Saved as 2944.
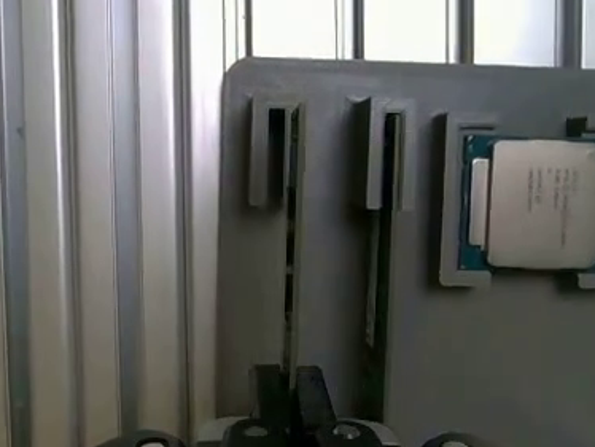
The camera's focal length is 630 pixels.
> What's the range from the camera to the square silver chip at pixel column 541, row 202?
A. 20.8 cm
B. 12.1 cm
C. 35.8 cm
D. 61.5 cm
A
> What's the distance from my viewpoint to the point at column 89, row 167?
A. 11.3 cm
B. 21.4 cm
B
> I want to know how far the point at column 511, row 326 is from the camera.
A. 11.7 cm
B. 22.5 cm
B
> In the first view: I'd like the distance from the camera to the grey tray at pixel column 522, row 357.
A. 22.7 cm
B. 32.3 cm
A
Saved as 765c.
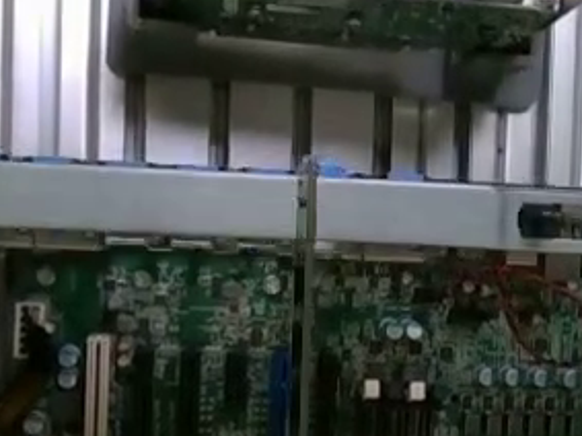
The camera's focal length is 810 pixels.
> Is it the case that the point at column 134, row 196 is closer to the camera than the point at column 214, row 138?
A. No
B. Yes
B
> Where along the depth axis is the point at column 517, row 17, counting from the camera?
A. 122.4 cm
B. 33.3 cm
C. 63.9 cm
B
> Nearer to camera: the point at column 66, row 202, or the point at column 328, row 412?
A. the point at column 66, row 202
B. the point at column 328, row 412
A
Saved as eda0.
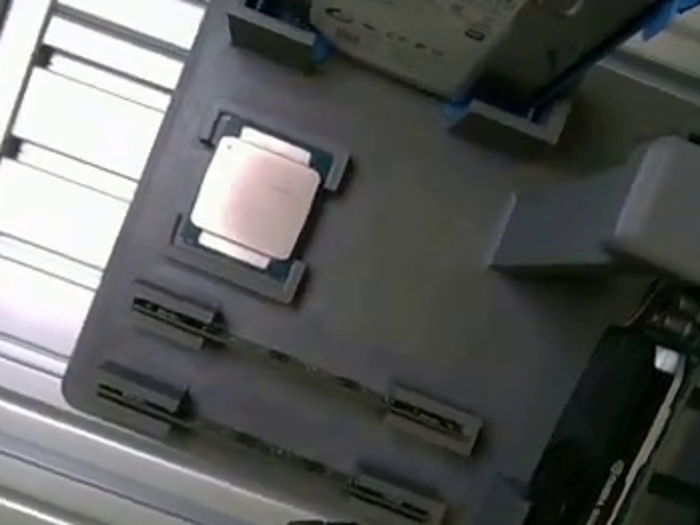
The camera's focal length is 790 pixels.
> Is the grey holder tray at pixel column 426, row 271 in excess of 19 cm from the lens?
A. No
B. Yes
B
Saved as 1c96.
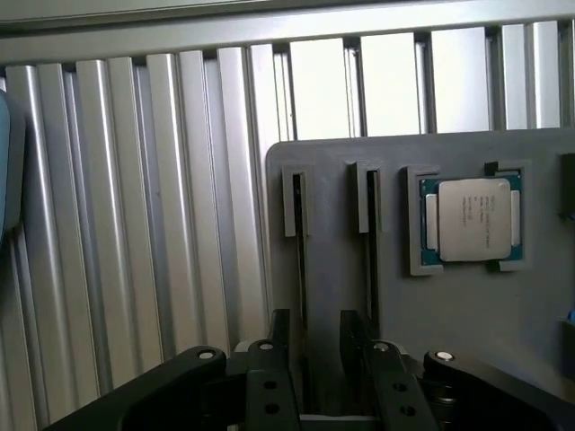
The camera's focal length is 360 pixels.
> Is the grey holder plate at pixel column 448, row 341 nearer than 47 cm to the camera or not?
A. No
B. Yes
B
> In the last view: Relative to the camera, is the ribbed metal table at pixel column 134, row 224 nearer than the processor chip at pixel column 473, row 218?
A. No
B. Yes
A
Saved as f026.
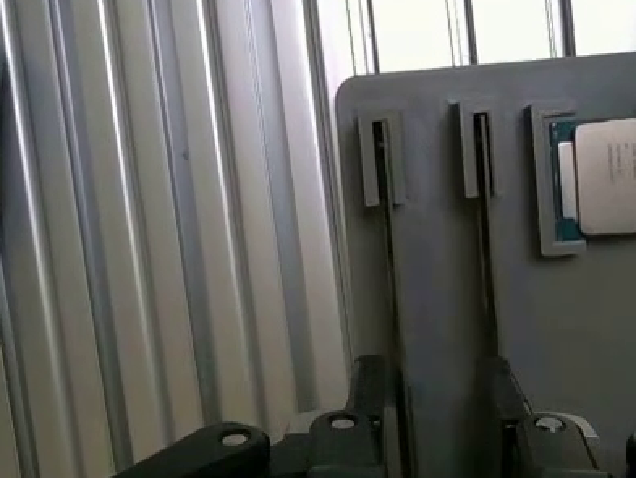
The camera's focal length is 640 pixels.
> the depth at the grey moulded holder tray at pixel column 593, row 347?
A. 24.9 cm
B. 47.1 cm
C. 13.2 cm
A
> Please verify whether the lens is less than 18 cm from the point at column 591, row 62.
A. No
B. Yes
A
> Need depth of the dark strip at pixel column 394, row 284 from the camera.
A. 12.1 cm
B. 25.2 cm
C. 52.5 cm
B
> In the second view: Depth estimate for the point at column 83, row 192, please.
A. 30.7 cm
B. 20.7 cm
B
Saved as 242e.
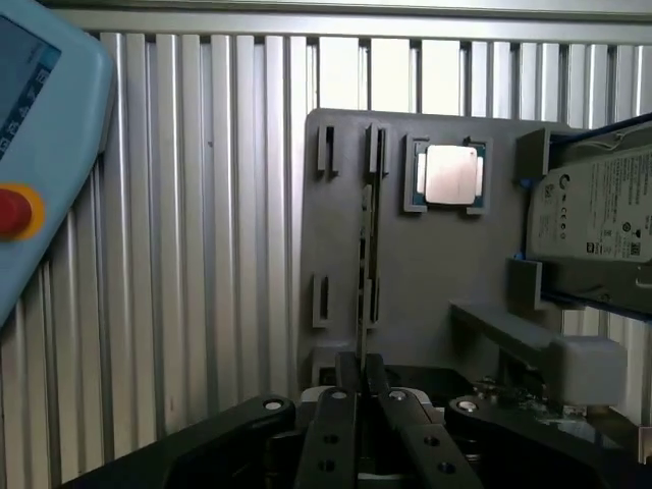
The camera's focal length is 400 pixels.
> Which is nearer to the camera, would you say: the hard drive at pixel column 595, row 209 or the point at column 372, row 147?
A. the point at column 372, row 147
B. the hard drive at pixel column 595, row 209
B
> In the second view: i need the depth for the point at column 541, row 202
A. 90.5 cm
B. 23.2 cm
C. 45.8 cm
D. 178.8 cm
B
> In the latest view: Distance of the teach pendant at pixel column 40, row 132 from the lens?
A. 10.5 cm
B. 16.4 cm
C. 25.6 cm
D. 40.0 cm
C
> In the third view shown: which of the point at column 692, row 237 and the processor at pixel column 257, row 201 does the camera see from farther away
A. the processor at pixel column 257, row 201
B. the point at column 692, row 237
A
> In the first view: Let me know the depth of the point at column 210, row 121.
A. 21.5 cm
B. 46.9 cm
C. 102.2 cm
A
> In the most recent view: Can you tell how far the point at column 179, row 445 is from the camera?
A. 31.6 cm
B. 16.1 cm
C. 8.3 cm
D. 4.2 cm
C
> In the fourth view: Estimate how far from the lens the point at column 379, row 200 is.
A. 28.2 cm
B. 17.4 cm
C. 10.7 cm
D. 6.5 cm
B
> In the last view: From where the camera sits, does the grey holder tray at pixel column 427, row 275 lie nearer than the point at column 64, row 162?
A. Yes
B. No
B
